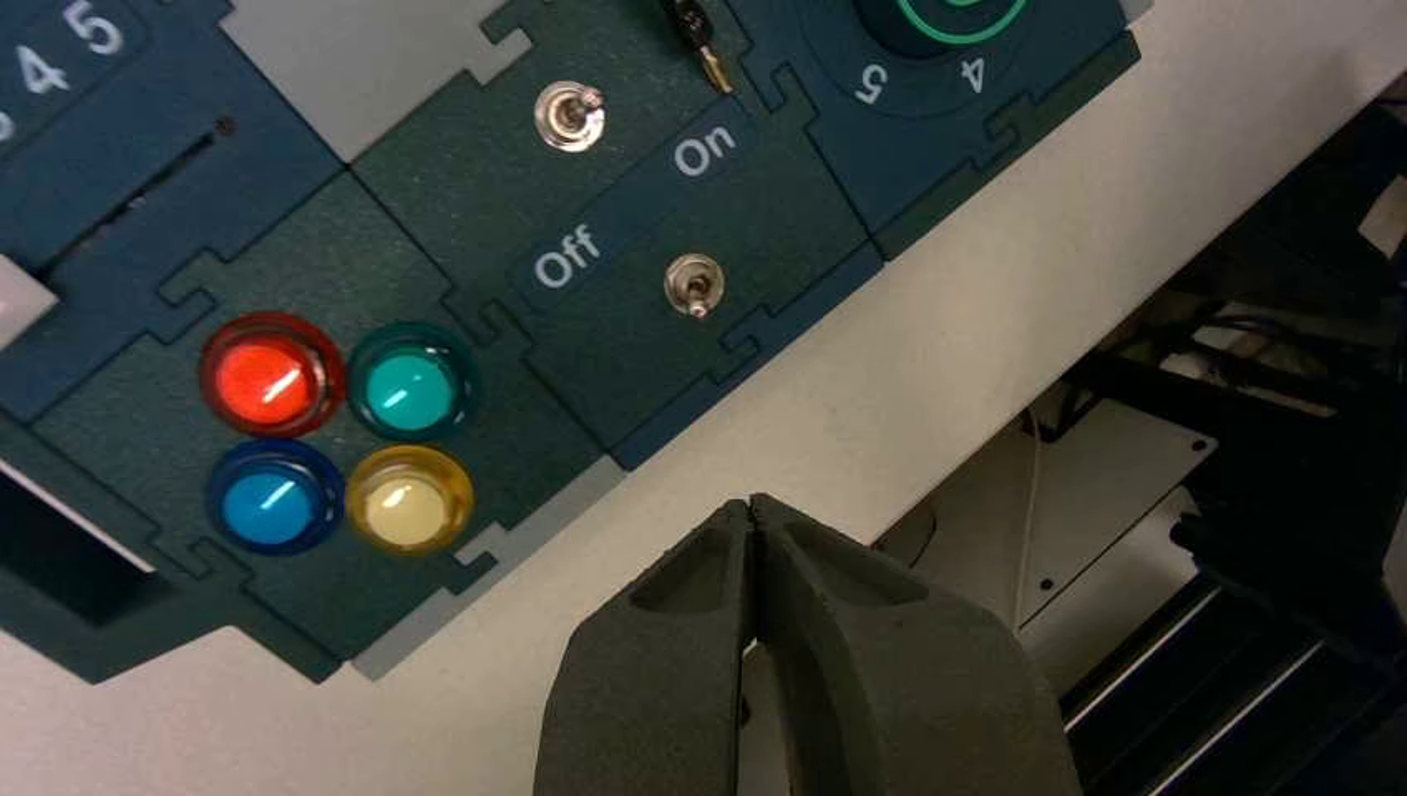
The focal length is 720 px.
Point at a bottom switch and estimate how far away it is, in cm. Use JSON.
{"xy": [694, 286], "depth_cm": 20.1}
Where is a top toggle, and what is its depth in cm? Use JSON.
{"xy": [568, 116], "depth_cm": 18.1}
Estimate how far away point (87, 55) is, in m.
0.15
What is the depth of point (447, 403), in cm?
18.7
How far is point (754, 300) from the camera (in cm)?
20.8
